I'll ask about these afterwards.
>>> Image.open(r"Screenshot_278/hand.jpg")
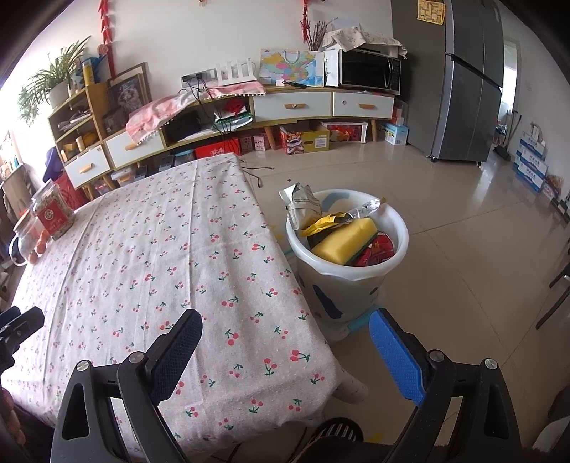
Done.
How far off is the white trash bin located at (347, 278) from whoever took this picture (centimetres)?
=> 26.5 centimeters
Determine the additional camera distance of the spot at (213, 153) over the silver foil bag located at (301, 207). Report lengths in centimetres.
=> 89.5 centimeters
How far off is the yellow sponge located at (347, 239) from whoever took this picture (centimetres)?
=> 28.9 centimeters
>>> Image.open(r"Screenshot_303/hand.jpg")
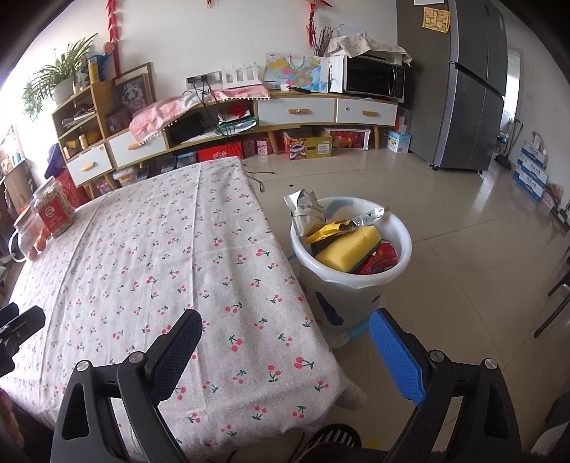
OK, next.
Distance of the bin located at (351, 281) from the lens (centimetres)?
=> 25.9 centimeters
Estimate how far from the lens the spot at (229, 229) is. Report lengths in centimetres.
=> 32.3 centimeters
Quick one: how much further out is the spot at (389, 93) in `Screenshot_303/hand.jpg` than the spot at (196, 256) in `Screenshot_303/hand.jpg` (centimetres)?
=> 77.3 centimeters
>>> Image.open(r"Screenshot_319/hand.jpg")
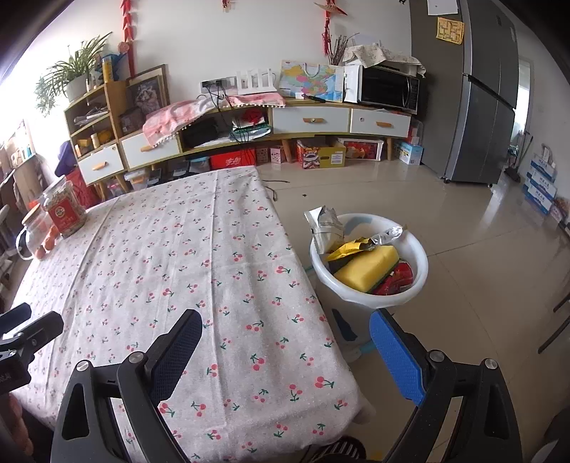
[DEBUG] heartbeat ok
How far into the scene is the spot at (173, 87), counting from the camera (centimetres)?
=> 99.8 centimeters
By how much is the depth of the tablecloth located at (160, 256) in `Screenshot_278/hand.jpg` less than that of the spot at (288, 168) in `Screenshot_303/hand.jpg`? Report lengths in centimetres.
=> 88.6 centimeters
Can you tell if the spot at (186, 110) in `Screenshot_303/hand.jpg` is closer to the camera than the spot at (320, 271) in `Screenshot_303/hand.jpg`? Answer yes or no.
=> No
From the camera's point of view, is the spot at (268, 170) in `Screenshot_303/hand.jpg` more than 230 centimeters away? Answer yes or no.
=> No
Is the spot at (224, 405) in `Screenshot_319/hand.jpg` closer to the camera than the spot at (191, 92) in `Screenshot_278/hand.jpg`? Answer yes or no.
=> Yes
